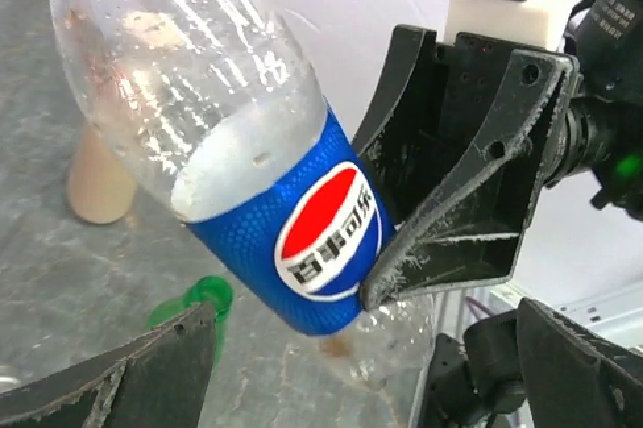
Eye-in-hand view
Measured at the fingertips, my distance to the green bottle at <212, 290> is 9 inches.
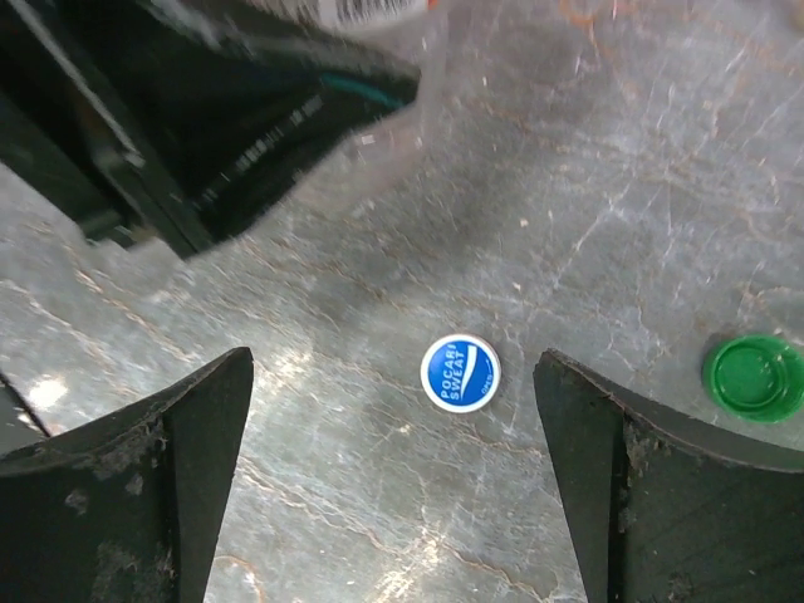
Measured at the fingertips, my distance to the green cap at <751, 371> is 5 inches.
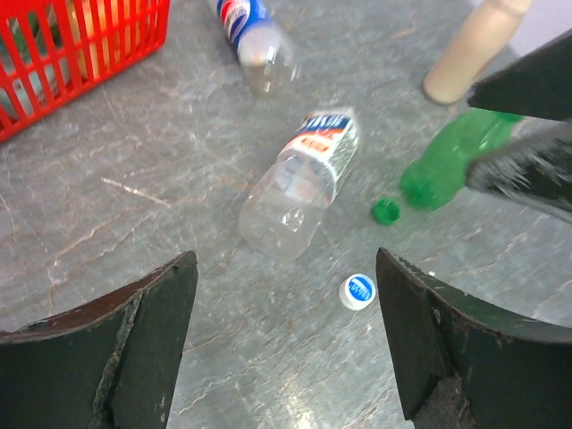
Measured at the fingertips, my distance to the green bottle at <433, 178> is 11 inches.
